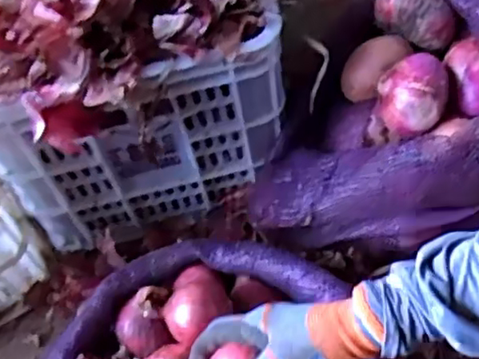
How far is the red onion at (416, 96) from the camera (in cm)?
68.4
